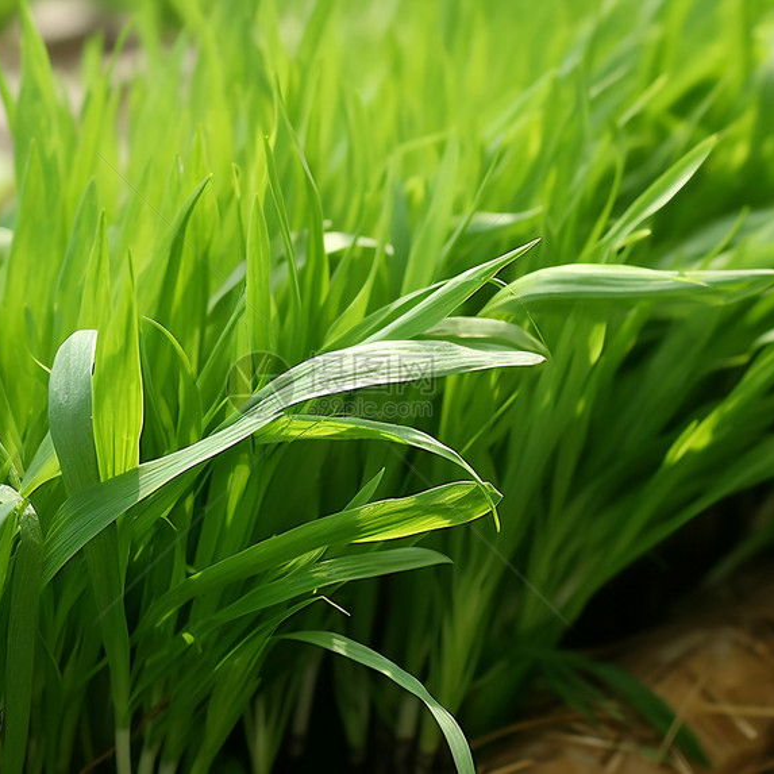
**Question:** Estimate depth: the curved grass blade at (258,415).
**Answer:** 38.9 centimeters

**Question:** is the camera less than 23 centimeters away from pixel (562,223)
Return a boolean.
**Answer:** false

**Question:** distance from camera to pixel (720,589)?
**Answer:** 57.5 centimeters

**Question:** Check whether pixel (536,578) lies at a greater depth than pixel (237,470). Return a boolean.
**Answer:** true

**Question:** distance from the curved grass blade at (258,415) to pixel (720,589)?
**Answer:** 25.4 centimeters

